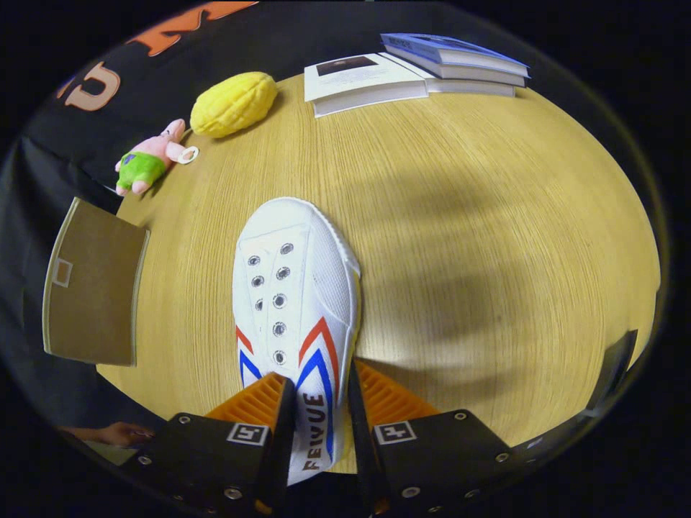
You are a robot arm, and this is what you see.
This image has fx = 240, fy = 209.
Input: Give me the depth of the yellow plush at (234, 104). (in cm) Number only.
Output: 26.1
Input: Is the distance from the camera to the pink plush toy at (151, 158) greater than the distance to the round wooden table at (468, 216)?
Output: Yes.
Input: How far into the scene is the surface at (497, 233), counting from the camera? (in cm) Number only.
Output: 16.2
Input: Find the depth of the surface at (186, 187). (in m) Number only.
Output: 0.318
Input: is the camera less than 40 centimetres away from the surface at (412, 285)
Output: Yes.
